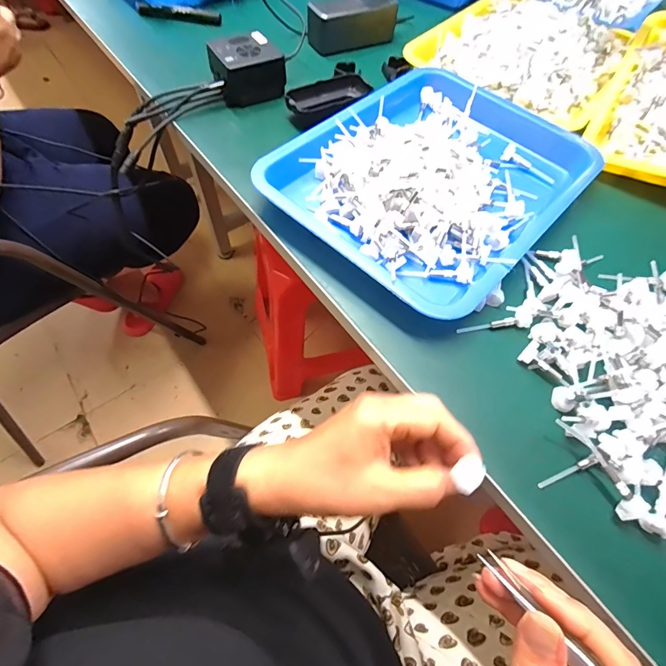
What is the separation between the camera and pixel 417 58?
52.4 cm

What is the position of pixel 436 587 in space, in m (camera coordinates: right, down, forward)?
(0.130, 0.320, 0.475)

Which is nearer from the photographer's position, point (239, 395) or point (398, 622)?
point (398, 622)

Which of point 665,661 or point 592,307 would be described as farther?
point 592,307

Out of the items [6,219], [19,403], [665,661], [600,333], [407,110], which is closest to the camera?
[665,661]

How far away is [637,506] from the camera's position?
0.849ft

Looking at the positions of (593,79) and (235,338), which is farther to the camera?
(235,338)

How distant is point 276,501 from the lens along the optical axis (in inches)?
8.95

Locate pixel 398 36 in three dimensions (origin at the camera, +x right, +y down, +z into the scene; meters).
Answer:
(0.105, -0.471, 0.601)

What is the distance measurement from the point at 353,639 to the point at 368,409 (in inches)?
9.80

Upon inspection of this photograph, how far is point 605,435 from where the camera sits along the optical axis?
289 millimetres

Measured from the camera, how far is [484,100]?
472 mm

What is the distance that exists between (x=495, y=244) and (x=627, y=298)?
0.123 metres

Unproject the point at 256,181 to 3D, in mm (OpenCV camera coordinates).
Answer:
(-76, -151, 375)

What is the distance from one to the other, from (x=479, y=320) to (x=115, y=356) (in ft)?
3.725

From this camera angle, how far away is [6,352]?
3.510 feet

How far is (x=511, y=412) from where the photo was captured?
31.0 cm

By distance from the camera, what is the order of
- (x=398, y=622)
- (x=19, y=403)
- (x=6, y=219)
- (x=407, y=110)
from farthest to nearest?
(x=19, y=403)
(x=6, y=219)
(x=407, y=110)
(x=398, y=622)

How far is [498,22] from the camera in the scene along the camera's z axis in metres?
0.538

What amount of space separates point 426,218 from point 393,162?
0.064 metres

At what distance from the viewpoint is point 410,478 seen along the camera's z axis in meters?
0.230

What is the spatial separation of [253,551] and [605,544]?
29.1cm

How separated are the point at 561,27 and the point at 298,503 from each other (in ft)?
2.313
